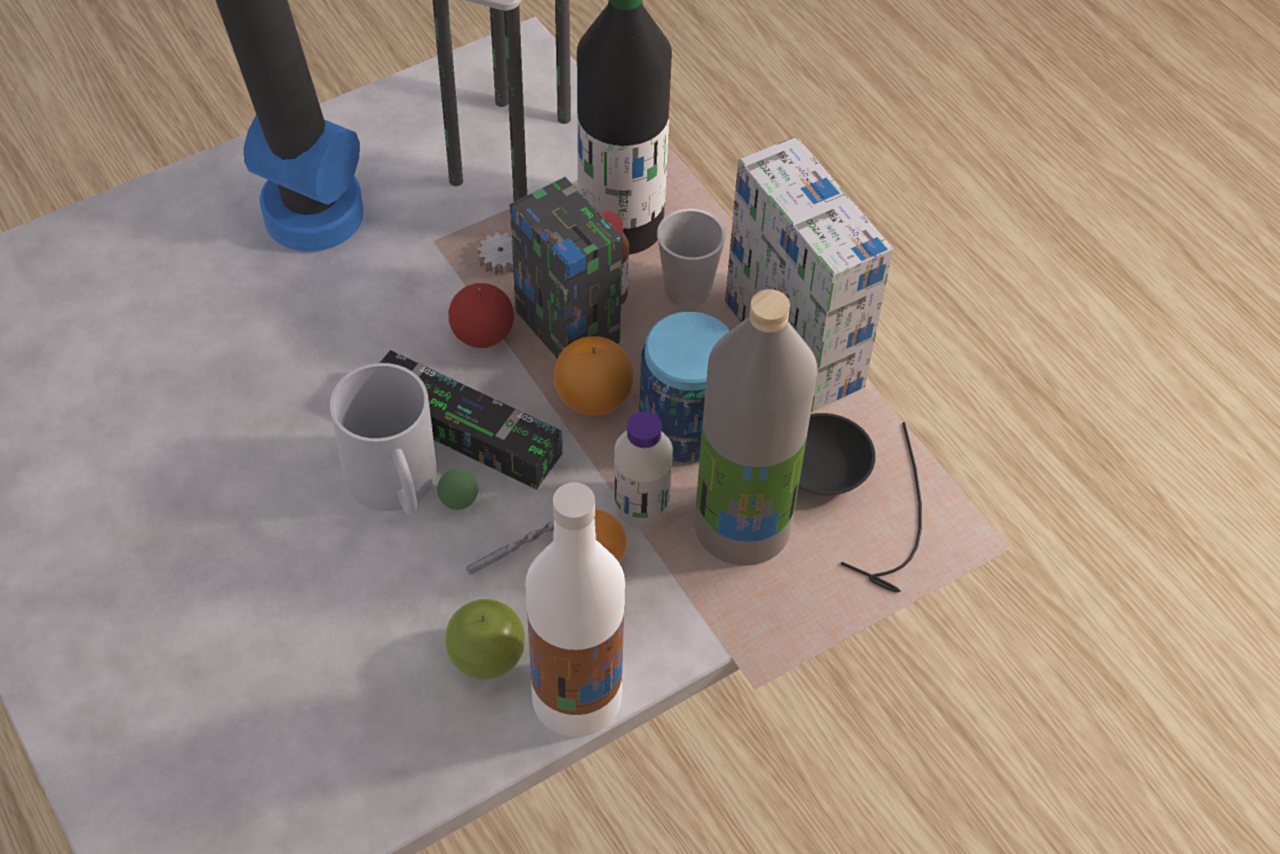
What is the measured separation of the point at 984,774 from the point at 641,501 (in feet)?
2.711

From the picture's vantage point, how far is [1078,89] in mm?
2915

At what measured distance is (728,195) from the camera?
276.0 cm

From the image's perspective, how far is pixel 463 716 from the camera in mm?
1508

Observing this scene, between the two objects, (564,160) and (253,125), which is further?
(564,160)

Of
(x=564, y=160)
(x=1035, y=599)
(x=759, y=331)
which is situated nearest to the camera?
(x=759, y=331)

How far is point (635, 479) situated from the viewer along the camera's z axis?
5.124ft

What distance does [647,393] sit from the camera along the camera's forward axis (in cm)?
160.7

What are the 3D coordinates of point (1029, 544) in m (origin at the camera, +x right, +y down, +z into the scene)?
(0.521, 0.157, 2.398)

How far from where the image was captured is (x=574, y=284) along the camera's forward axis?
1.628 metres

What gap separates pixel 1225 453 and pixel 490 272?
120.6 cm

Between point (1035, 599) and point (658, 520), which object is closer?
point (658, 520)

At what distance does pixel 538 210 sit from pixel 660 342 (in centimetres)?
17.3

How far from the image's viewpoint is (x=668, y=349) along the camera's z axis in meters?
1.584

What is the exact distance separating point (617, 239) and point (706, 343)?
0.128m

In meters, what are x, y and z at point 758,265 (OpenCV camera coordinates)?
(0.111, -0.151, 1.671)

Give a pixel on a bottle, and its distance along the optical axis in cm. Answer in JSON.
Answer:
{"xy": [575, 622], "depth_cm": 134.6}

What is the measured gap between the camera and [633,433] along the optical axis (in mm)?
1533
